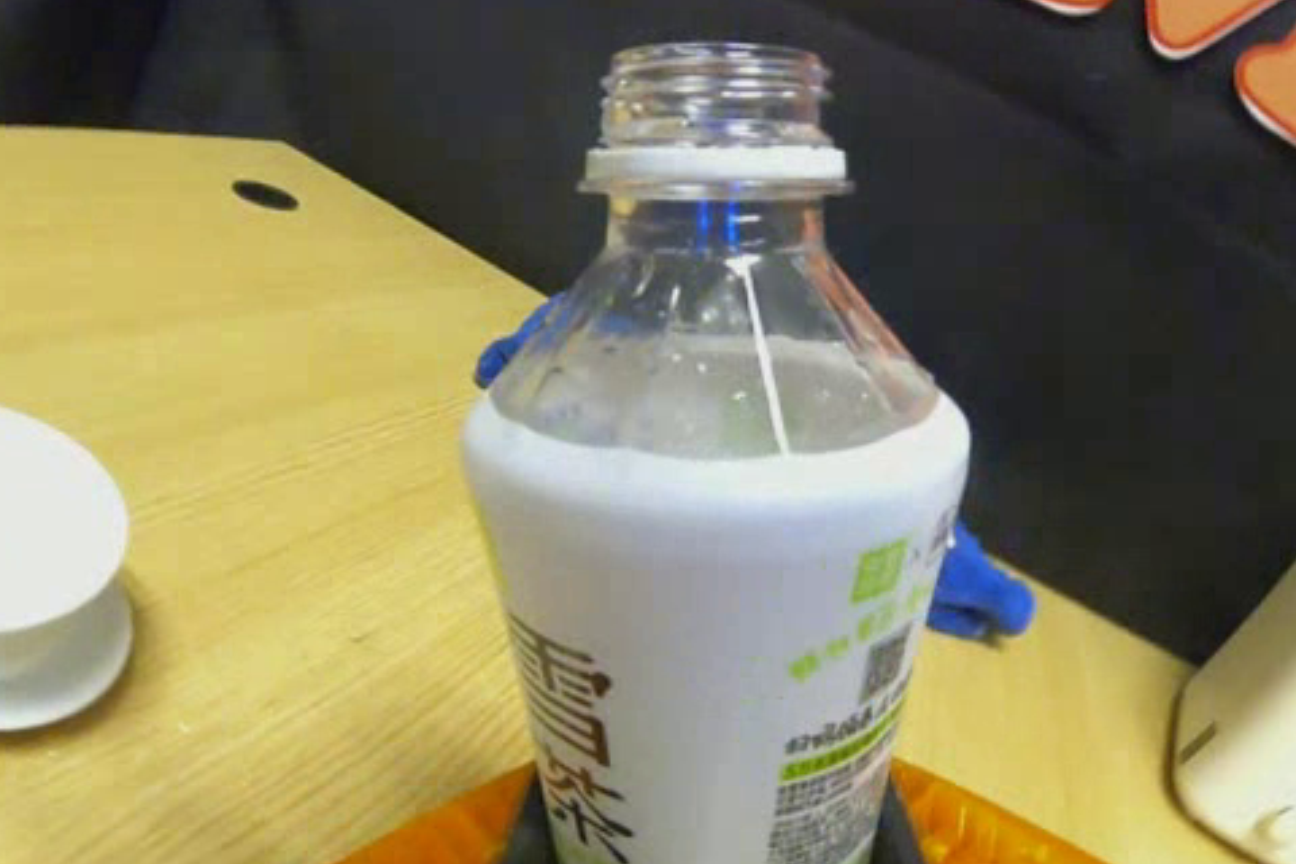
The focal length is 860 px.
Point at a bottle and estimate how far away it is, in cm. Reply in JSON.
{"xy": [714, 446], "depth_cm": 8.2}
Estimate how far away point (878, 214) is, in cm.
54.2
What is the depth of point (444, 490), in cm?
36.9
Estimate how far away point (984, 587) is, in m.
0.456
